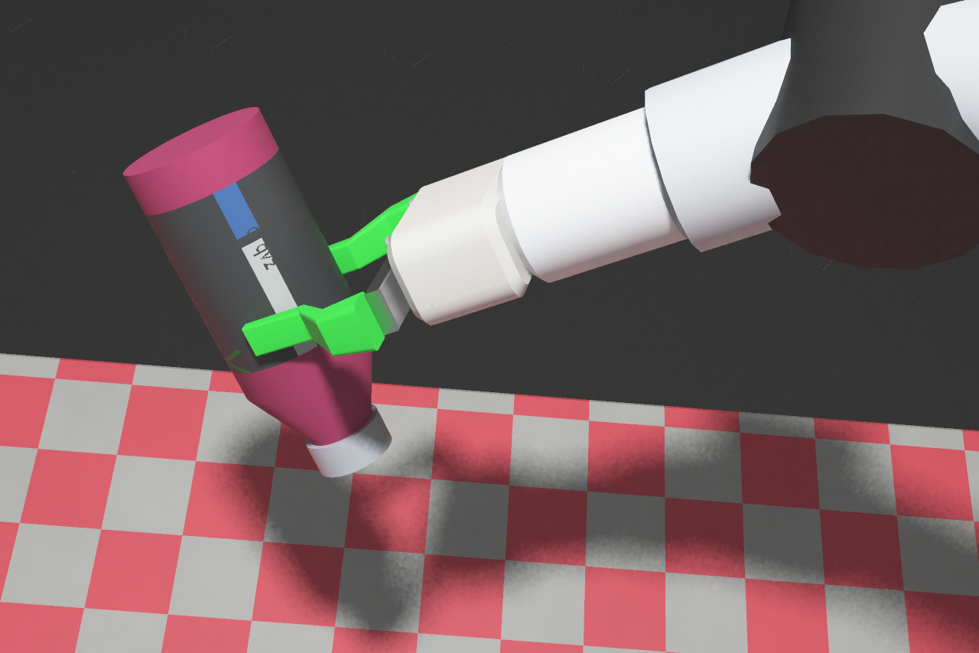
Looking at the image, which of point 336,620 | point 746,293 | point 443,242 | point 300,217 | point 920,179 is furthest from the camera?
point 746,293

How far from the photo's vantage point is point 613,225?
1.394 ft

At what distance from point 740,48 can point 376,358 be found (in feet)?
2.556

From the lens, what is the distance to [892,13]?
0.383m

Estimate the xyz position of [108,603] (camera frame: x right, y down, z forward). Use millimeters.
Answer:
(-202, 147, 710)

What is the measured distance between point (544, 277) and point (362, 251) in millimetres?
90

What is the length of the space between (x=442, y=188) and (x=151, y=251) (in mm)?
1443

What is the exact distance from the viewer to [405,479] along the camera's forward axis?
75.4 cm

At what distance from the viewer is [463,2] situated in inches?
82.26

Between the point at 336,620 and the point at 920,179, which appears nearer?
the point at 920,179

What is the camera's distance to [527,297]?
72.27 inches

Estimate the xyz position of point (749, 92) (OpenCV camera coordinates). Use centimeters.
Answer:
(7.8, -7.0, 40.3)

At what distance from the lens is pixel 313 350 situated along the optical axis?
46.7 centimetres

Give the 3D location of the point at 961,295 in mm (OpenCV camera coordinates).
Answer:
(662, -43, 1878)

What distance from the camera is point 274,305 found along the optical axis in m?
0.459

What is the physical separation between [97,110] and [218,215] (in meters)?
1.600

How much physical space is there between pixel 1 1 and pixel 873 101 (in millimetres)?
1922

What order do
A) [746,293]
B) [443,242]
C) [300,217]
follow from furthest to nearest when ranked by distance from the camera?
[746,293]
[300,217]
[443,242]

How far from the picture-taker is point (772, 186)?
403 mm

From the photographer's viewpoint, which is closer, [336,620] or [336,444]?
[336,444]

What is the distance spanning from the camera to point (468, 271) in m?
0.432

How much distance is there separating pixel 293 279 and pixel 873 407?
1450 mm
